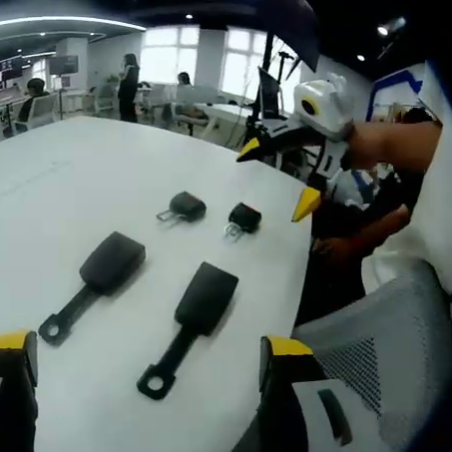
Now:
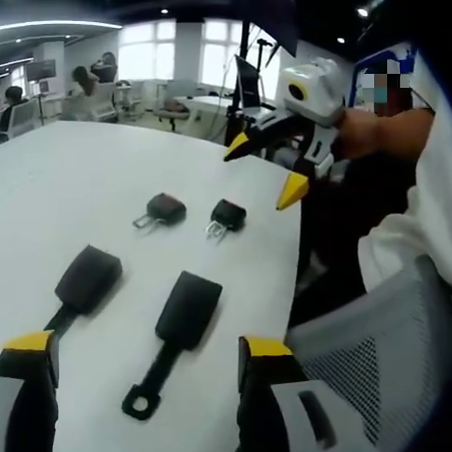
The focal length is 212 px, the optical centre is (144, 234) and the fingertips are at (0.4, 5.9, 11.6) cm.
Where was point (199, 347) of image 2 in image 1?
[214, 333]
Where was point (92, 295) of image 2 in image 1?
[116, 278]
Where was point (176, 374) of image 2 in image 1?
[191, 356]
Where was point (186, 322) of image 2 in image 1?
[204, 309]
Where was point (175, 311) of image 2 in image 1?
[194, 299]
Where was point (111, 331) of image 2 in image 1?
[131, 313]
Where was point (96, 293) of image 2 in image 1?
[120, 276]
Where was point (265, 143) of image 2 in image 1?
[276, 150]
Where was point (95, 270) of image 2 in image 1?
[121, 255]
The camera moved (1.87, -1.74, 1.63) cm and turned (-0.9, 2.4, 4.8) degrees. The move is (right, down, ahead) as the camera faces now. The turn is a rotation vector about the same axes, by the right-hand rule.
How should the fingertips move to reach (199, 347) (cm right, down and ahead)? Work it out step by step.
Same point in image 1: (214, 333)
Lens distortion: too large to triangulate
Depth ≈ 18.4 cm
Right of the camera ≈ 5.4 cm
Down from the camera ≈ 11.3 cm
Offset = (right, down, depth) − fingertips = (5.4, 11.3, 18.4) − (0.4, 5.9, 11.6) = (5.0, 5.4, 6.8) cm
Between the fingers? no
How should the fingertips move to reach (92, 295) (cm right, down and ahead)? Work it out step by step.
Same point in image 1: (116, 278)
Lens distortion: too large to triangulate
Depth ≈ 20.9 cm
Right of the camera ≈ -5.5 cm
Down from the camera ≈ 6.4 cm
Offset = (right, down, depth) − fingertips = (-5.5, 6.4, 20.9) − (0.4, 5.9, 11.6) = (-5.9, 0.5, 9.3) cm
Between the fingers? no
